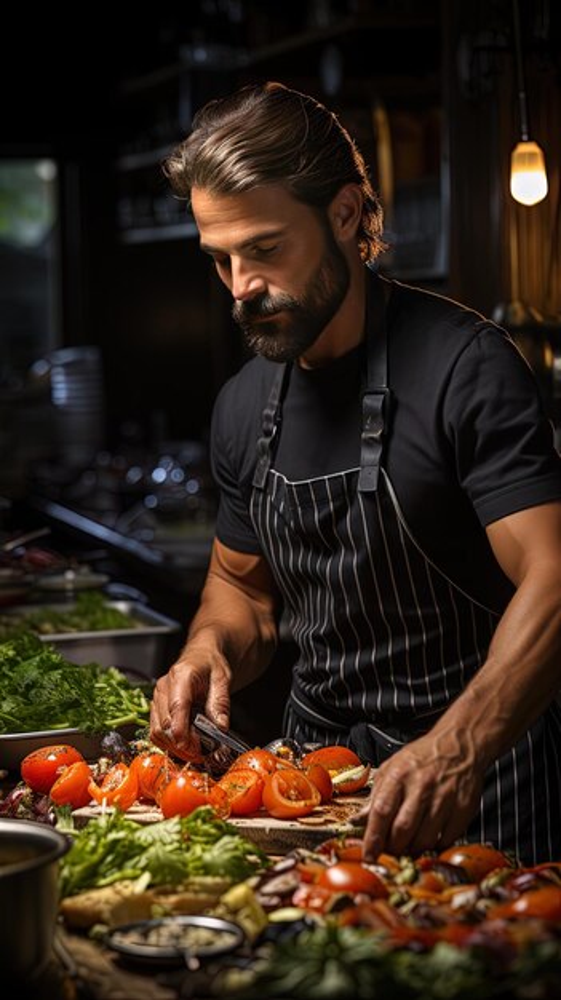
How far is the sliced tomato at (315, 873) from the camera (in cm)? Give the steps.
Opposite edges: (296, 865), (330, 865)
Physical size: about 4.6 cm
Size in pixels = 330 - 296 = 34 px
Focal length: about 1660 px
Distance from the camera = focal length * physical size / size in pixels = 1660 * 4.6 / 34 = 224.6 cm
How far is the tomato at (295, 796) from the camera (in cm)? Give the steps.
Opposite edges: (262, 797), (320, 797)
Physical size: about 9.3 cm
Size in pixels = 320 - 262 = 58 px
Distance from the camera = focal length * physical size / size in pixels = 1660 * 9.3 / 58 = 266.2 cm
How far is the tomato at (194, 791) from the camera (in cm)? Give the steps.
Opposite edges: (159, 802), (229, 802)
Physical size: about 11.1 cm
Size in pixels = 229 - 159 = 70 px
Distance from the camera = focal length * physical size / size in pixels = 1660 * 11.1 / 70 = 263.2 cm
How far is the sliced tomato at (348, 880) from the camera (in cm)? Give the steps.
Opposite edges: (317, 879), (386, 888)
Physical size: about 9.4 cm
Size in pixels = sqrt((386 - 317)^2 + (888 - 879)^2) = 70 px
Distance from the camera = focal length * physical size / size in pixels = 1660 * 9.4 / 70 = 222.9 cm
